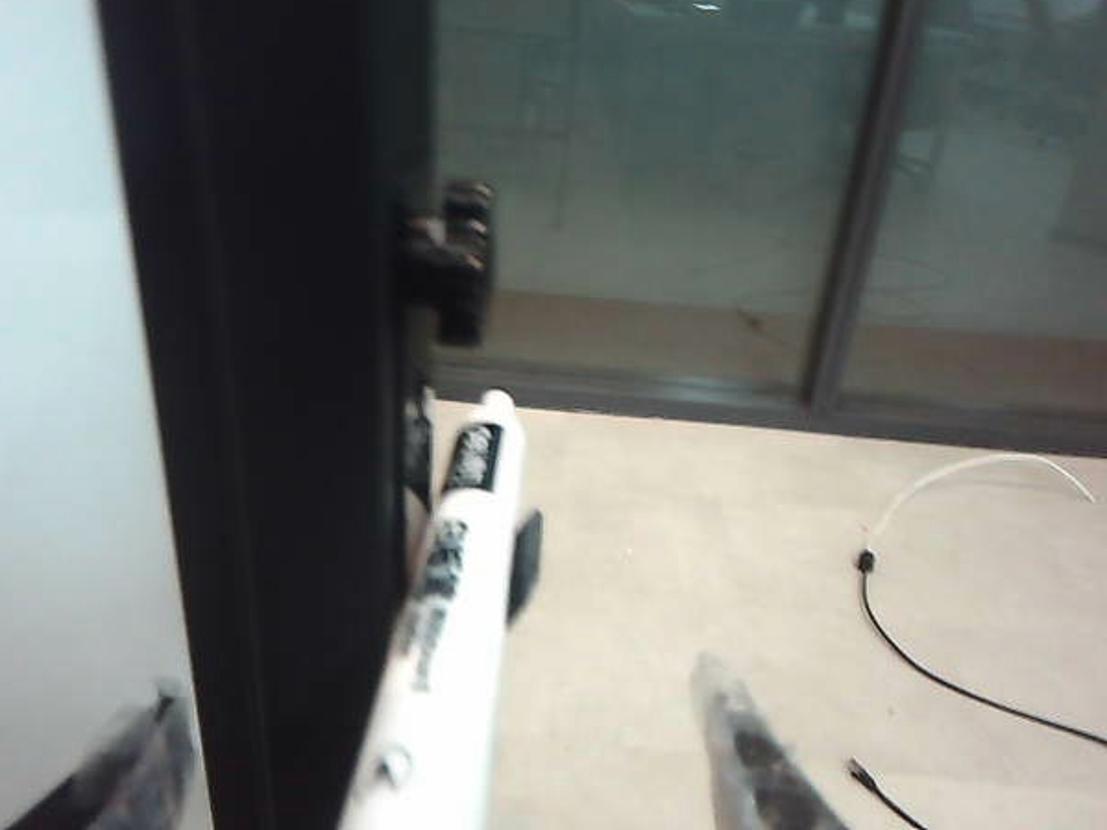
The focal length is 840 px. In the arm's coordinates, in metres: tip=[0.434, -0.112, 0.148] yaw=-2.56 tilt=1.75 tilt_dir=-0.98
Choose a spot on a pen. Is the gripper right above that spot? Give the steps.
Pen: pixel (446, 631)
Where the gripper would land: (447, 710)
Offset right in the picture: about -0.001 m
Offset up in the picture: about 0.013 m
Picture right, in the arm's axes = (cos(yaw), sin(yaw)) = (cos(-2.56), sin(-2.56)) = (-0.836, -0.549)
Picture up, in the arm's axes = (-sin(yaw), cos(yaw)) = (0.549, -0.836)
Move = offset right * picture right + offset up * picture up = -0.001 * (-0.836, -0.549) + 0.013 * (0.549, -0.836) = (0.008, -0.010) m
Target = tip + move = (0.434, -0.112) + (0.008, -0.010) = (0.442, -0.122) m
Distance to move = sqrt(0.008^2 + (-0.010)^2) = 0.013 m
Lined up (within 0.02 m)? 0.013 < 0.02, so yes
